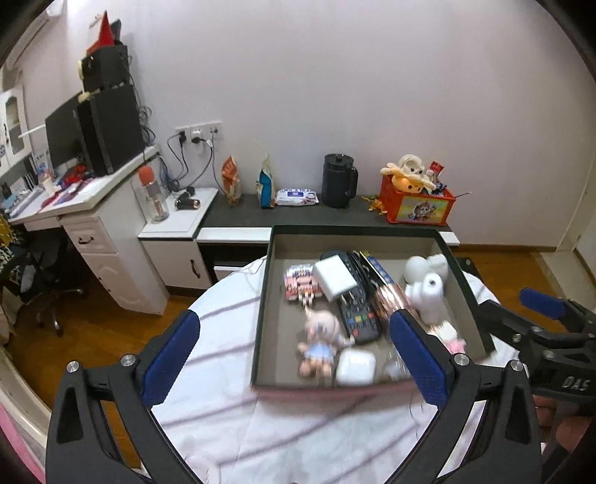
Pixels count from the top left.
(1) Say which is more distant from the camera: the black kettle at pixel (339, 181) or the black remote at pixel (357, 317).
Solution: That would be the black kettle.
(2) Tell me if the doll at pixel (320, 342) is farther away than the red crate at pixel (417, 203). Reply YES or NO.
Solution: NO.
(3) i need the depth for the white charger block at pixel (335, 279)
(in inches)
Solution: It's about 10.9 inches away.
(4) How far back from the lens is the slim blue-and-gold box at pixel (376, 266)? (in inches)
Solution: About 12.6 inches.
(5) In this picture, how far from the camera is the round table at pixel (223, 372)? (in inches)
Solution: The depth is 8.9 inches.
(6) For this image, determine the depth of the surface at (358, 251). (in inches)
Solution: Roughly 14.1 inches from the viewpoint.
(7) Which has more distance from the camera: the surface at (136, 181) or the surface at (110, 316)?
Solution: Probably the surface at (110, 316).
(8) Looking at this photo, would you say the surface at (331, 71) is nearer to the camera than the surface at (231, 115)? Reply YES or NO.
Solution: YES.
